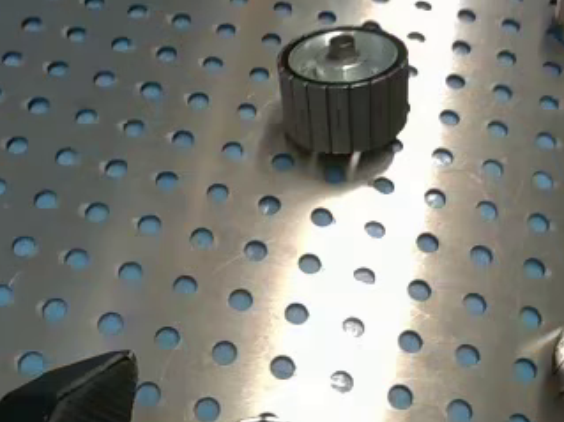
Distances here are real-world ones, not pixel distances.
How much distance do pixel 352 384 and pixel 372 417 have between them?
0.034 feet

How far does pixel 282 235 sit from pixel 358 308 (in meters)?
0.032

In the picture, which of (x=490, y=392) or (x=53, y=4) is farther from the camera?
(x=53, y=4)

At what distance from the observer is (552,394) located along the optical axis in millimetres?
183

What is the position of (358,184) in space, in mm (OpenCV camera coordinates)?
(24, -8, 219)

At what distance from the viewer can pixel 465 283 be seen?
7.92 inches

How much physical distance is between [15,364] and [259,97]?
0.114m

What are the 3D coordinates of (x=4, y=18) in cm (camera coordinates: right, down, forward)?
(-9.9, -6.8, 25.5)

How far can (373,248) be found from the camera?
20.7 cm

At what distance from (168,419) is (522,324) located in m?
0.101

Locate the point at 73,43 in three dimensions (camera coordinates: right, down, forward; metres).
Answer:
(-0.072, -0.058, 0.249)

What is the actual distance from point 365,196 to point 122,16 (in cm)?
11.3

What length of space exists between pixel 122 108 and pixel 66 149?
0.023m

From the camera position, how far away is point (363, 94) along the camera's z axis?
0.209 m

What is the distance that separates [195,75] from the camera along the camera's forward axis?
243 millimetres

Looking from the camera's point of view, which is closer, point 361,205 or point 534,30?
point 361,205

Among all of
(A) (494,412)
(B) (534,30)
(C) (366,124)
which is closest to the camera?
(A) (494,412)

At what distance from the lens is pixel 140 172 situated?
0.220 m

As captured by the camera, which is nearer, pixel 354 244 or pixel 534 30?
pixel 354 244

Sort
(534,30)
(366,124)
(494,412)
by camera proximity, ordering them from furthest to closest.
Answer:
(534,30), (366,124), (494,412)

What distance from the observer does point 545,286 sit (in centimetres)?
20.1

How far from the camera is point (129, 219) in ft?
0.692

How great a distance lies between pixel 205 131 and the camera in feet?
0.752
